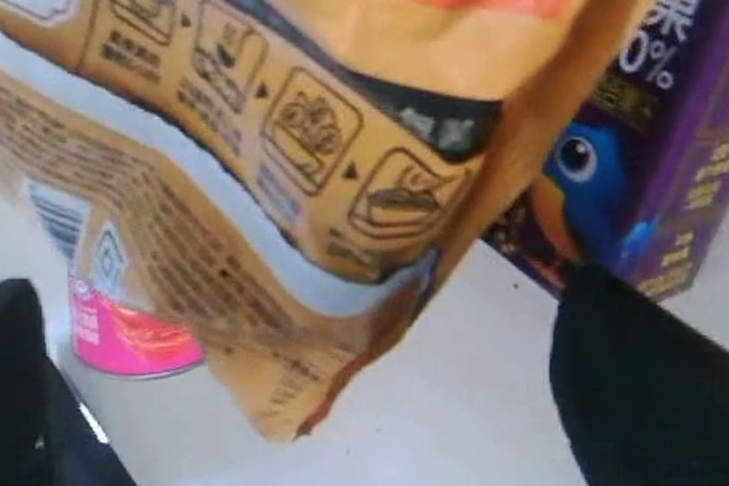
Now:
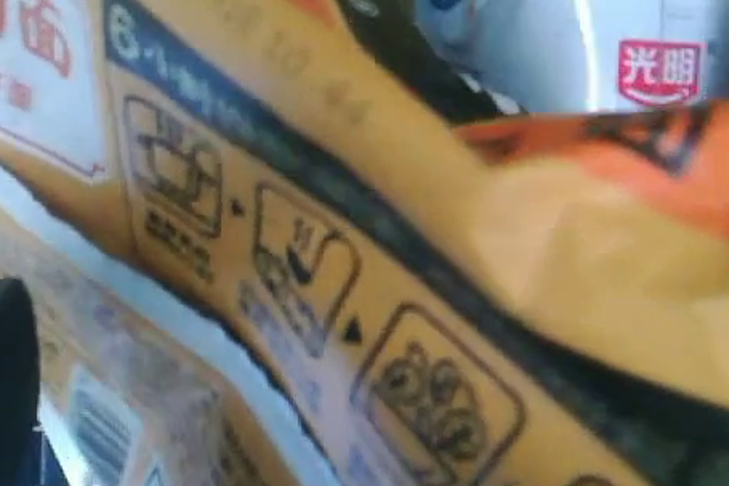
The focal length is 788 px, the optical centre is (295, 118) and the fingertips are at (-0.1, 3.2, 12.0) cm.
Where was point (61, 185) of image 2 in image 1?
[24, 27]
